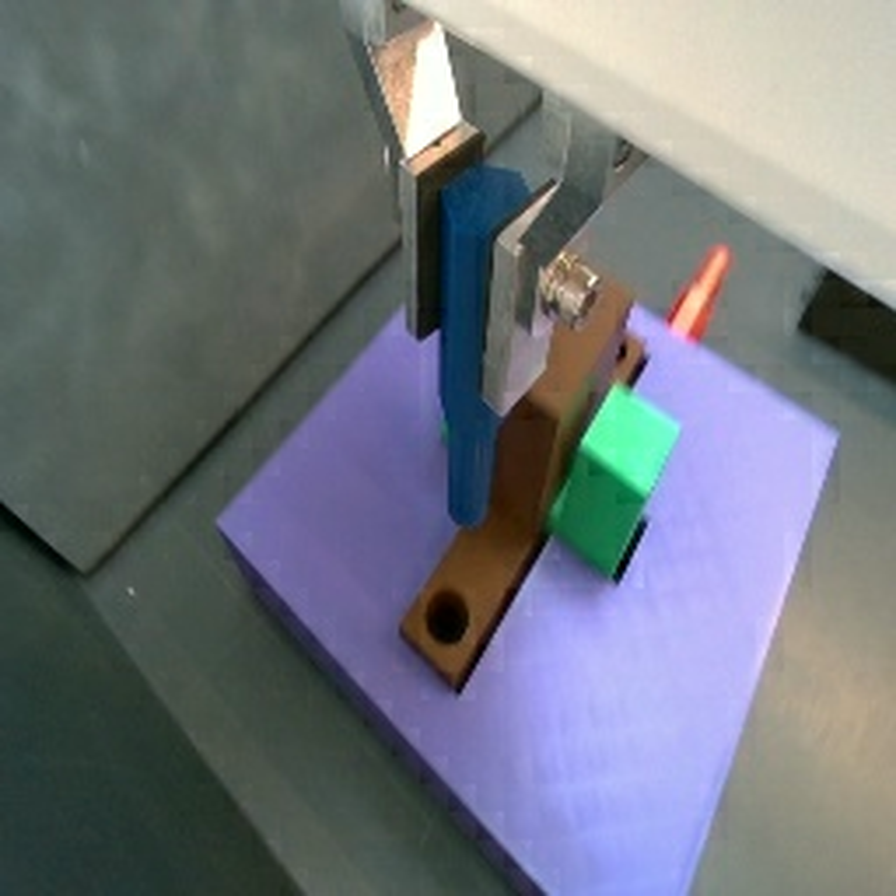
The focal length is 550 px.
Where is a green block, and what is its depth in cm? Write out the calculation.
Pixel: (624, 453)
Edge pixels: (575, 463), (648, 496)
Apparent size = √((648 - 575)² + (496 - 463)²) = 80 px
Real size ≈ 3.0 cm
Depth = focal length × real size / apparent size = 550 × 3.0 / 80 = 20.6 cm
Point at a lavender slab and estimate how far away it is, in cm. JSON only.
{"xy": [593, 743], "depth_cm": 22.1}
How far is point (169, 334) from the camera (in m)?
0.334
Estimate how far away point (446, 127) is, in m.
0.129
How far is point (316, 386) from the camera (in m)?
0.376
